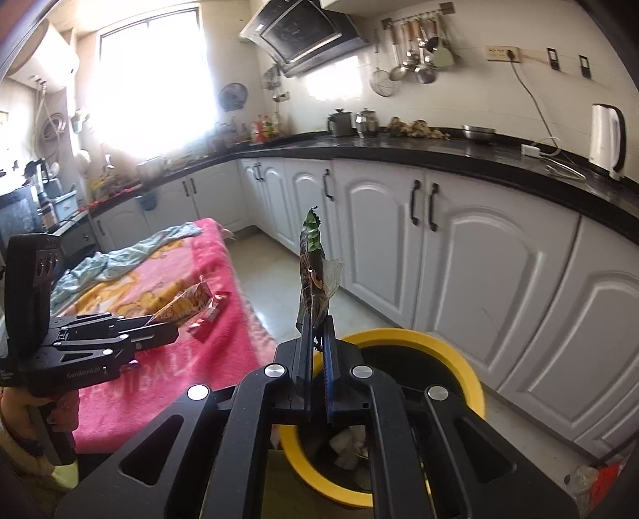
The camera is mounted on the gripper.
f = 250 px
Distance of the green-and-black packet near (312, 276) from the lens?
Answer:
4.8 in
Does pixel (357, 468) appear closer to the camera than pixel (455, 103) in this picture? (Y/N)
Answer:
Y
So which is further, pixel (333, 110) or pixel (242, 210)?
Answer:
pixel (242, 210)
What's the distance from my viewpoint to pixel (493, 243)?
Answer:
17.8 in
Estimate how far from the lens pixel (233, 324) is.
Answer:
14.1 in
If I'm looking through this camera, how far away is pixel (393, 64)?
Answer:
35.9 in
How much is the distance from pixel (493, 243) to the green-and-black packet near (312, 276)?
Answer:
20.6 in
